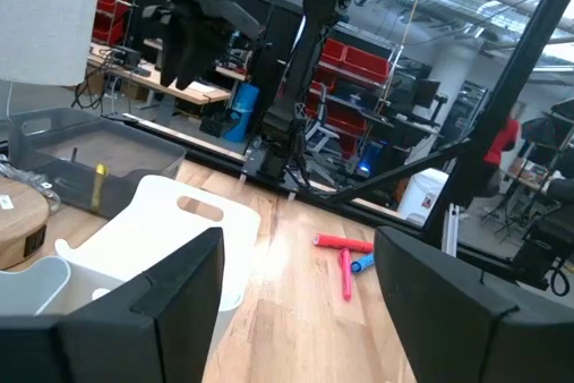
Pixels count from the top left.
[request] Should the end effector go left or right so it's aligned with the small white tag near (x=5, y=202)?
[reply] left
[request] How far is the small white tag near (x=5, y=202) beyond where the jaws currently end, along the gripper axis, in mm? Digits only.
[reply] 233
